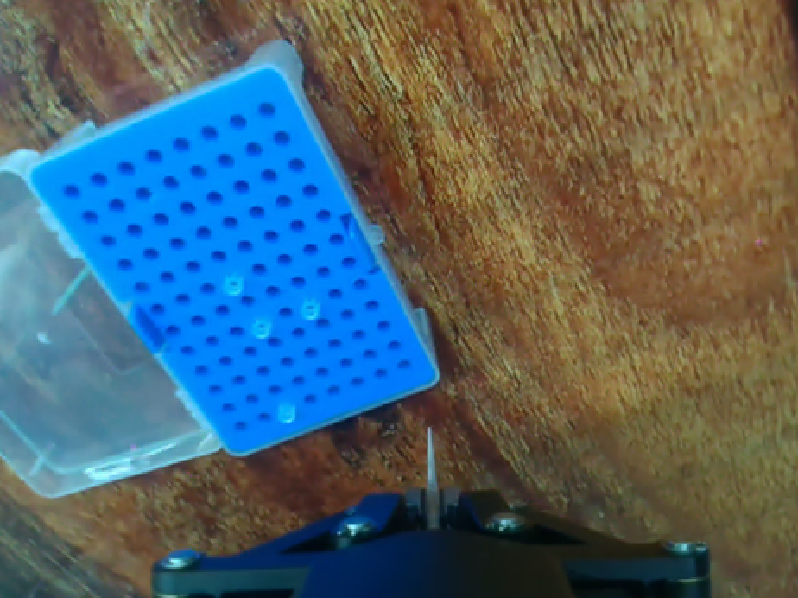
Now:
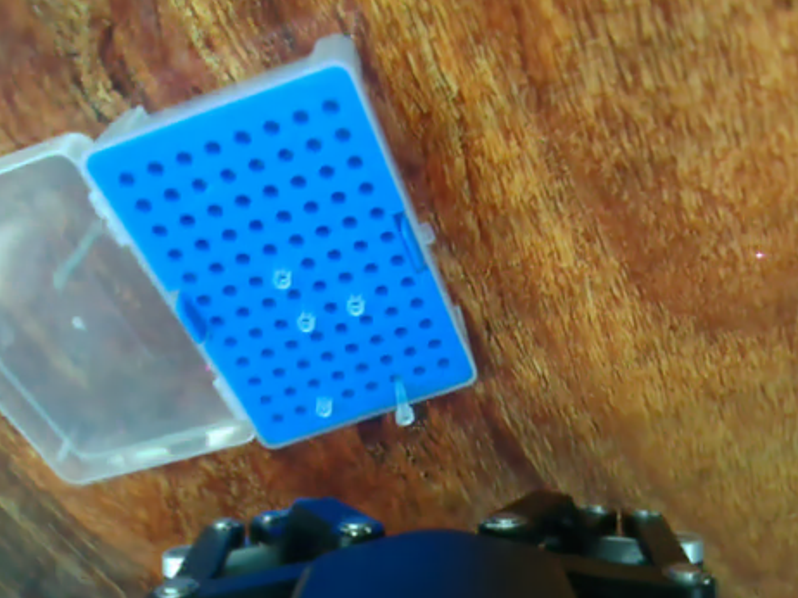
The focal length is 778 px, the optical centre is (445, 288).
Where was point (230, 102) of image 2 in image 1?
[167, 110]
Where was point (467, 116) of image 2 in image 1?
[415, 117]
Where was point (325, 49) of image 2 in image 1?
[262, 54]
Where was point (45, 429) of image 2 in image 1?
[19, 444]
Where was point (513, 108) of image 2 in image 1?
[461, 106]
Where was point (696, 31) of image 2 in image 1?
[637, 21]
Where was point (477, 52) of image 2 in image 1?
[419, 52]
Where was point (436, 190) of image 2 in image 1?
[390, 193]
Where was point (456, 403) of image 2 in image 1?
[429, 406]
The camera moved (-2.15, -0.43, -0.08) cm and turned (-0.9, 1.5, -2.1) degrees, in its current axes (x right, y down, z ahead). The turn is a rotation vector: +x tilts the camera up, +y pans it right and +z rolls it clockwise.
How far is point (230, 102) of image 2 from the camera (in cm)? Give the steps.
Match in image 1: (167, 110)
Lens distortion: small
With the camera's turn undone = (167, 110) rotated by (0.9, -1.5, 2.1) degrees = (150, 85)
Parallax in x = 150 - 230 = -80 px
Pixels from centre = 150 - 445 = -295 px
Depth = (focal length * move right - pixels from centre * move ahead) / parallax = (778 * (-2.15) - (-295) * (-0.08)) / (-80) = (-1672.7 - 23.6) / (-80) = -1696.3 / (-80) = 21.2 cm
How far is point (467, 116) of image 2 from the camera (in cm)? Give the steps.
Match in image 1: (415, 117)
Lens distortion: small
With the camera's turn undone = (415, 117) rotated by (0.9, -1.5, 2.1) degrees = (401, 103)
Parallax in x = 401 - 467 = -66 px
Pixels from centre = 401 - 445 = -44 px
Depth = (focal length * move right - pixels from centre * move ahead) / parallax = (778 * (-2.15) - (-44) * (-0.08)) / (-66) = (-1672.7 - 3.52) / (-66) = -1676.22 / (-66) = 25.4 cm
